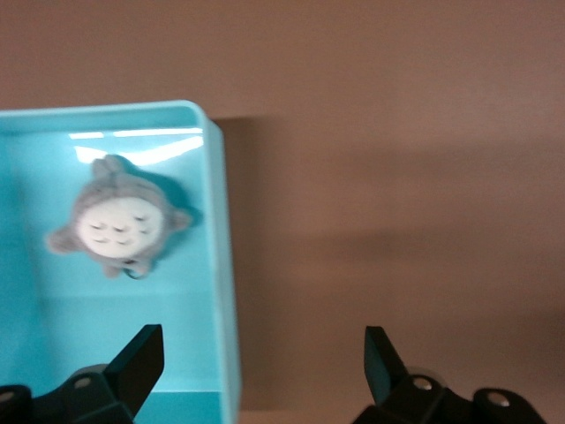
Operator: To spot the pale plush toy near the beginning of an edge-to-edge sweep of the photo, should the sweep begin at the right or left edge?
Robot: Left
Operator: To bring the pale plush toy and the gripper together by moving only the pale plush toy, which way should it go in the camera view: right or left?
Robot: Right
